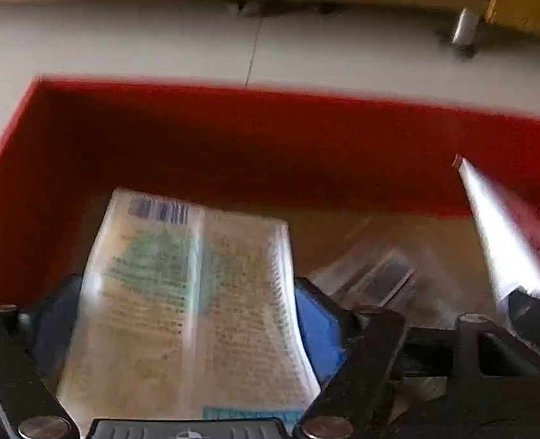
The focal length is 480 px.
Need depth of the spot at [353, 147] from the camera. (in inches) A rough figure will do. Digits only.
9

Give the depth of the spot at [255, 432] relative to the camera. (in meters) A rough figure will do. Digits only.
0.06

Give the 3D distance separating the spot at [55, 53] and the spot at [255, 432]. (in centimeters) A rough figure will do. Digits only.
79

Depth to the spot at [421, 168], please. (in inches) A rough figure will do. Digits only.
9

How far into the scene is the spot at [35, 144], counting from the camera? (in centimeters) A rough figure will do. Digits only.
19

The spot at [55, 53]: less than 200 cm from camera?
Yes.

